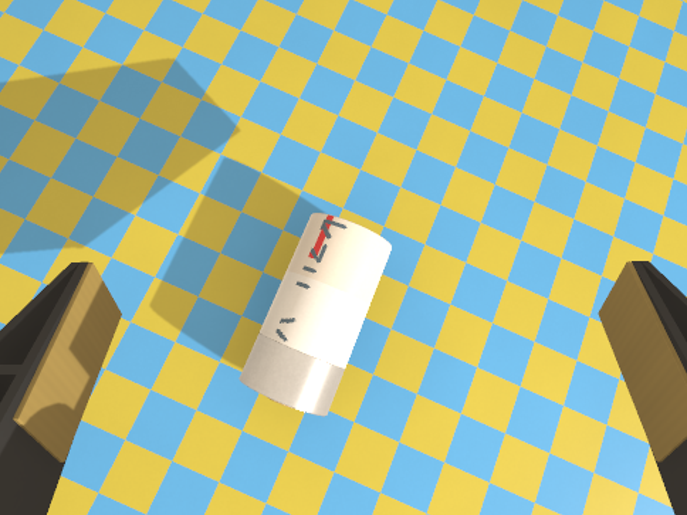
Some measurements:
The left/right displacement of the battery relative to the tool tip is 1.1 cm left.
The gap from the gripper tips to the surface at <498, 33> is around 13.0 cm.
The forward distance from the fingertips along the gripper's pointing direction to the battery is 1.6 cm.
